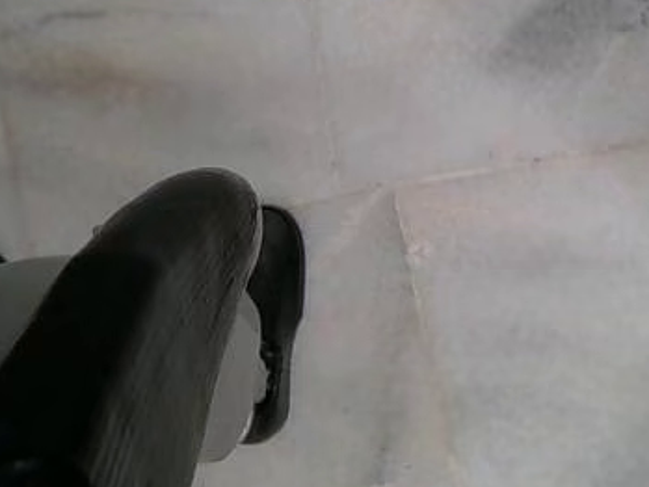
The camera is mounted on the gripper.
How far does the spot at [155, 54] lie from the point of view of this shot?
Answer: 0.642 m
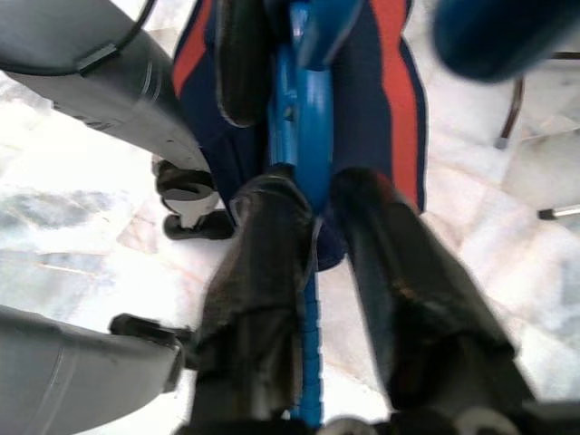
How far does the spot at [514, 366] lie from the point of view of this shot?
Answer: 0.069 m
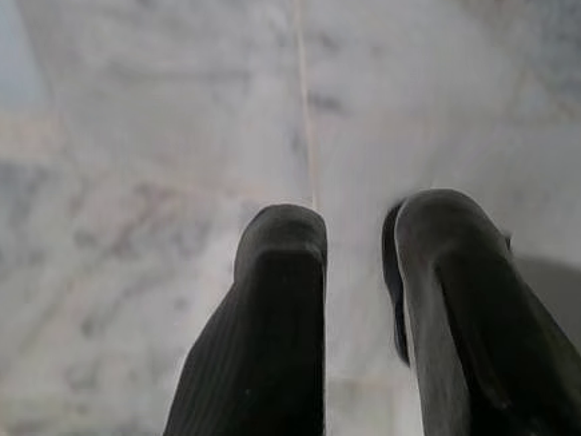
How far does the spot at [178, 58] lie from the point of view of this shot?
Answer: 0.641 m
